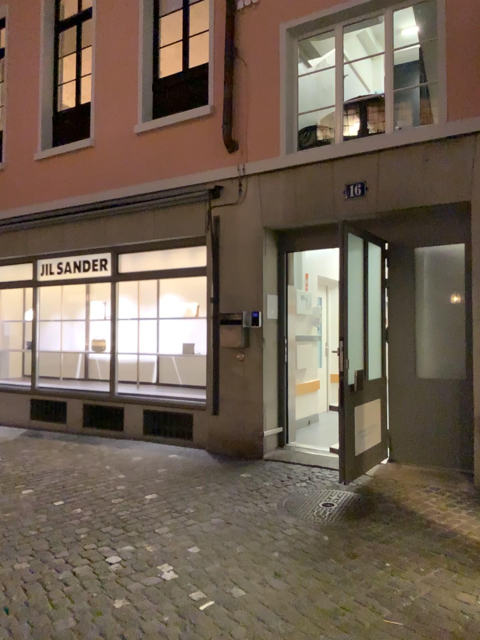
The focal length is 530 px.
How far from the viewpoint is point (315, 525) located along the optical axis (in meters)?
3.62

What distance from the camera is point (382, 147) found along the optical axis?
4918mm

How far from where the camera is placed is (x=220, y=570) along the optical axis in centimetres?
300

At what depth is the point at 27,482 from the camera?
471 centimetres

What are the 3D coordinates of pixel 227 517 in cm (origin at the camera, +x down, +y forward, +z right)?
(145, 378, -8)

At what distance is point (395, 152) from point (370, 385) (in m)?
2.12

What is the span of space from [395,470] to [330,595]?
2.45m

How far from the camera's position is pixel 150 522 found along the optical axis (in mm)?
3711

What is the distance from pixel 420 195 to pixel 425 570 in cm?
307

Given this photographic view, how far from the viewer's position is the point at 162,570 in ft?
9.86

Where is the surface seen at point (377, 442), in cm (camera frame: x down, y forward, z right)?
(117, 484, 126)

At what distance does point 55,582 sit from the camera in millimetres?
2887

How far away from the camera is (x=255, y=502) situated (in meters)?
4.09

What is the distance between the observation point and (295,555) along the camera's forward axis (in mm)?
3162

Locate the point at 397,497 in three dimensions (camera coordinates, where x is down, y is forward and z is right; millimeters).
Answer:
(1439, 4164, 1236)
